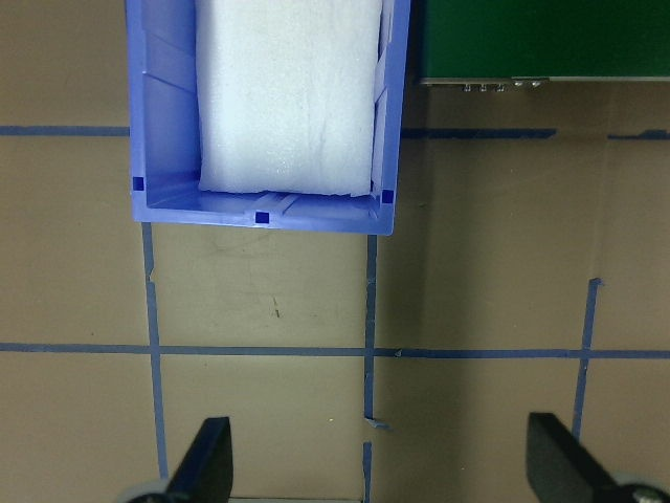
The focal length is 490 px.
Prompt: How far is the surface at (548, 191) to the surface at (467, 383)?
A) 22.8 centimetres
B) 46.6 centimetres
Response: A

Prompt: How much more depth does the surface at (13, 241) have than the surface at (512, 27)?
A) 2.6 centimetres
B) 11.8 centimetres
C) 1.2 centimetres
D) 5.5 centimetres
Response: B

Prompt: Camera distance of the surface at (241, 425)?
A) 79.6 centimetres
B) 56.6 centimetres
Response: B

